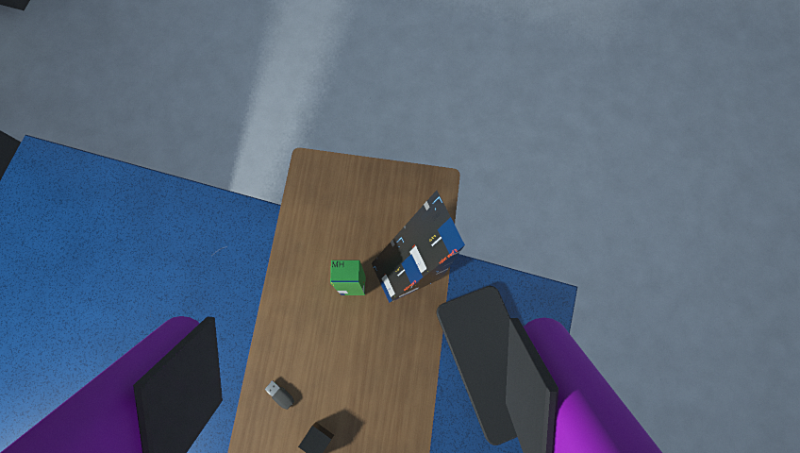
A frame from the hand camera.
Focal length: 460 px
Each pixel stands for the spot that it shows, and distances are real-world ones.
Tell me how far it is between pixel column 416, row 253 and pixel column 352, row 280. 3 inches
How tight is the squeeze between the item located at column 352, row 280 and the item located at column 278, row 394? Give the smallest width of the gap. 5 inches
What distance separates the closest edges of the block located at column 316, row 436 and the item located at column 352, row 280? 5 inches
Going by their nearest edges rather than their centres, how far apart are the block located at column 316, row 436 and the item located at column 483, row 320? 6 inches
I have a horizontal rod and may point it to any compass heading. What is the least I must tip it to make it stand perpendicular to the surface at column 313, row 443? 90 deg
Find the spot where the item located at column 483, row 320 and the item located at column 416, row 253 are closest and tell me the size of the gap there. 1 inch
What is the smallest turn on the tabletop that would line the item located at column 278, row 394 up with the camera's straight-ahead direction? 54 deg
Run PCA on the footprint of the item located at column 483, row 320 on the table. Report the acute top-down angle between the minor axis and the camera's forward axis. 69 deg
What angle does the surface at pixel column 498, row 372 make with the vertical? 90 deg
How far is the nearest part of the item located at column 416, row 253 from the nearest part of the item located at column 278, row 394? 6 inches
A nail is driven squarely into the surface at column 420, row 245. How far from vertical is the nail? 70 deg
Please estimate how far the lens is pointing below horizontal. 75 deg
